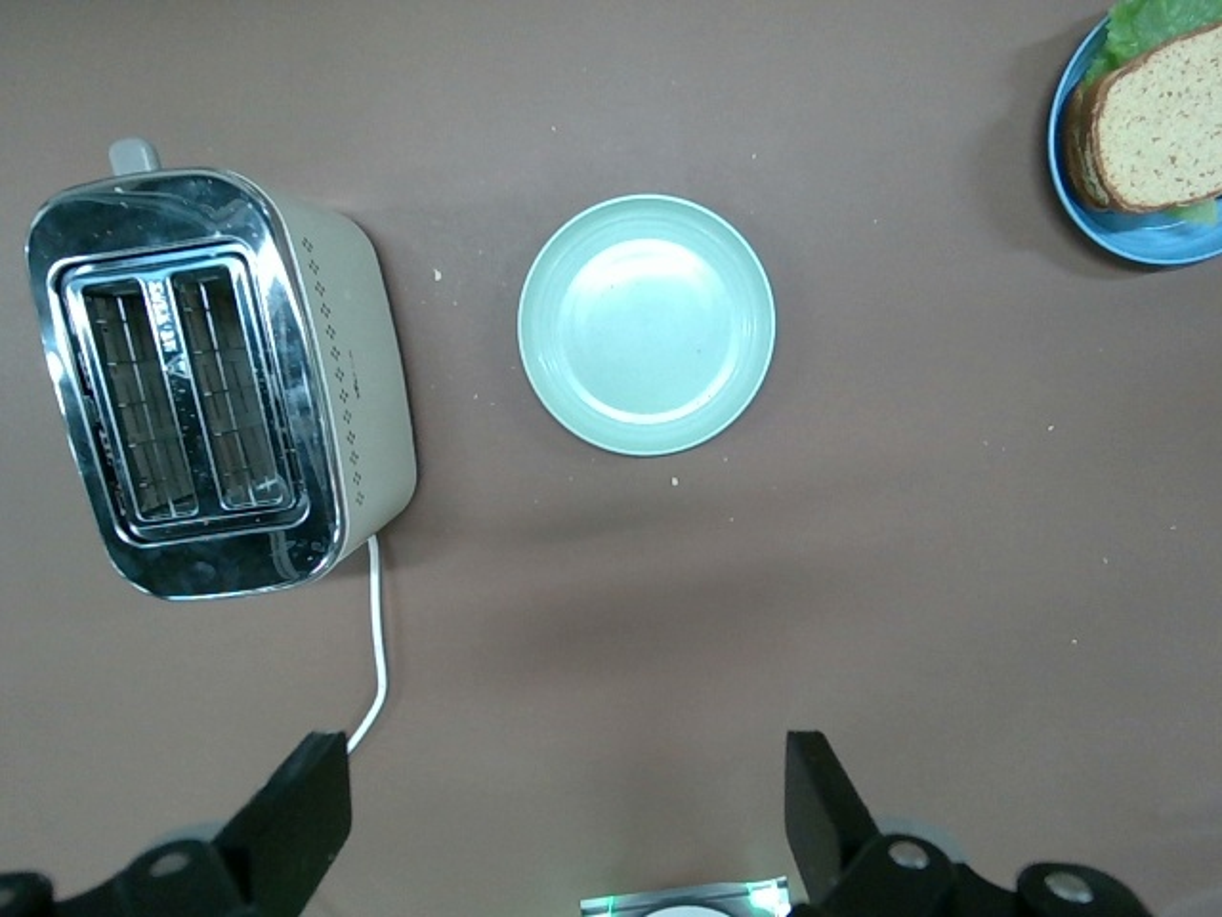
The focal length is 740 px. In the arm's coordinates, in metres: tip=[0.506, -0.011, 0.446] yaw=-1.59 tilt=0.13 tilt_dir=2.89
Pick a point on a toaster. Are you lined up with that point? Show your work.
Toaster: pixel (226, 367)
Going straight down, the gripper lands at: (620, 426)
Error right in the image ≈ -0.234 m
Error up in the image ≈ 0.066 m
Image right, in the arm's axes = (cos(yaw), sin(yaw)) = (cos(-1.59), sin(-1.59)) = (-0.019, -1.000)
Image up, in the arm's axes = (-sin(yaw), cos(yaw)) = (1.000, -0.019)
Move = error right × image right + error up × image up = -0.234 × (-0.019, -1.000) + 0.066 × (1.000, -0.019) = (0.070, 0.233) m
Target = tip + move = (0.506, -0.011) + (0.070, 0.233) = (0.576, 0.222) m
Length of the move = √(0.070² + 0.233²) = 0.243 m
Lined up (within 0.02 m)? 0.243 ≥ 0.02, so no
